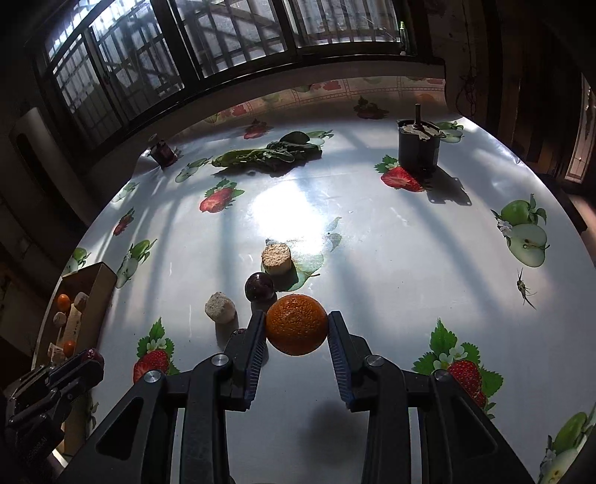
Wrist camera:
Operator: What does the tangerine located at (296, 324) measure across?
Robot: About 3.1 cm.
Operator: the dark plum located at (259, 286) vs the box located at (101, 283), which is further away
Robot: Farther: the box
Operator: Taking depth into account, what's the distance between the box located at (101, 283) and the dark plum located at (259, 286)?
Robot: Looks like 25.5 cm.
